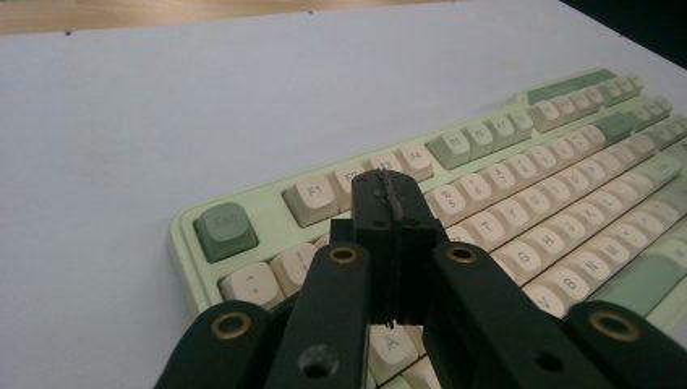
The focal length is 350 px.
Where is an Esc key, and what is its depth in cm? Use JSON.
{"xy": [226, 229], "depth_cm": 12.8}
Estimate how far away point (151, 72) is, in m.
0.241
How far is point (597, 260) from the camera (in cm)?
16.0
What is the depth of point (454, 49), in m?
0.344
